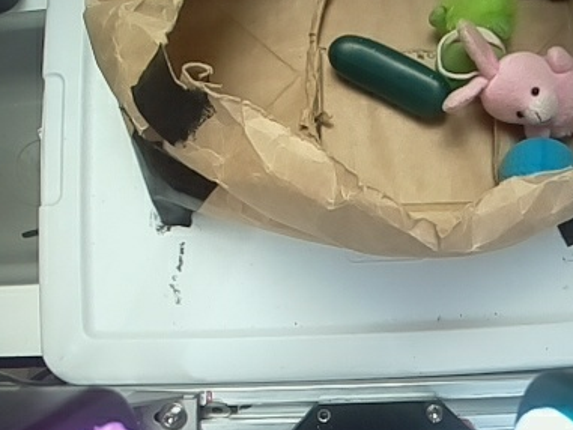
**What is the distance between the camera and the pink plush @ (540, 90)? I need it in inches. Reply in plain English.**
The depth of the pink plush @ (540, 90) is 9.4 inches.

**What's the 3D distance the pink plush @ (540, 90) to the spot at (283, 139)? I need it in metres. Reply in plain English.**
The distance separating the pink plush @ (540, 90) and the spot at (283, 139) is roughly 0.149 metres.

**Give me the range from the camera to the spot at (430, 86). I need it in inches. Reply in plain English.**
The z-distance from the camera to the spot at (430, 86) is 10.4 inches.

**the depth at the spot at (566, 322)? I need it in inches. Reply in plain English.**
The range from the camera to the spot at (566, 322) is 10.5 inches.

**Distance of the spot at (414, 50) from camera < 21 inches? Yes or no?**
Yes.

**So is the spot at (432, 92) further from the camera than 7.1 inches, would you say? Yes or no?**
Yes.

